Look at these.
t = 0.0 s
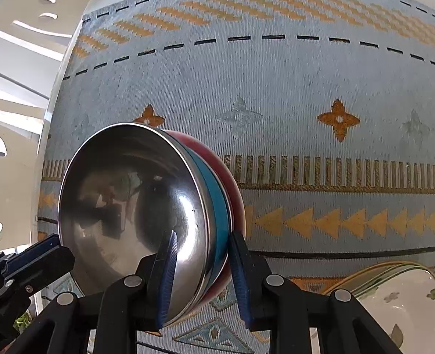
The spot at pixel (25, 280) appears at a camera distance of 8.8 cm.
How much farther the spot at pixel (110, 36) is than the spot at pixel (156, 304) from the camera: 21.3 cm.
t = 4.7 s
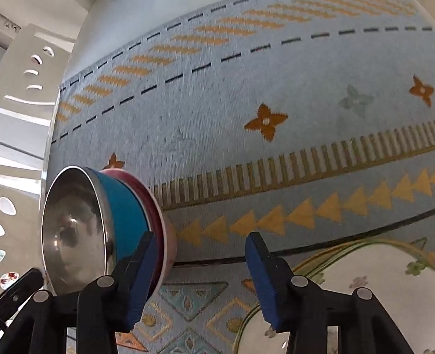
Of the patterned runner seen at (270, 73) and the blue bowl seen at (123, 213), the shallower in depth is the blue bowl.
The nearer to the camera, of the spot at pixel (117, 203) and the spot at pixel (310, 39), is the spot at pixel (117, 203).
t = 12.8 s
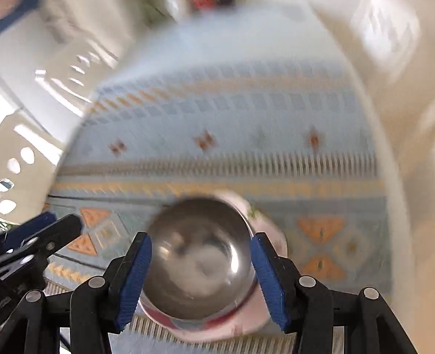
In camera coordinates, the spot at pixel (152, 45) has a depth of 73.4 cm.
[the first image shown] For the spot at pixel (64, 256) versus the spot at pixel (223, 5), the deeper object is the spot at pixel (223, 5).
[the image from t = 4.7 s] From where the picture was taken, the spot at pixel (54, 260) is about 16.3 cm away.
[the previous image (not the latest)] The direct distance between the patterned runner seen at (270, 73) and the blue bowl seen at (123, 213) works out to 21.0 cm.
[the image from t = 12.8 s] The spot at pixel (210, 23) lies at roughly 74.7 cm from the camera.
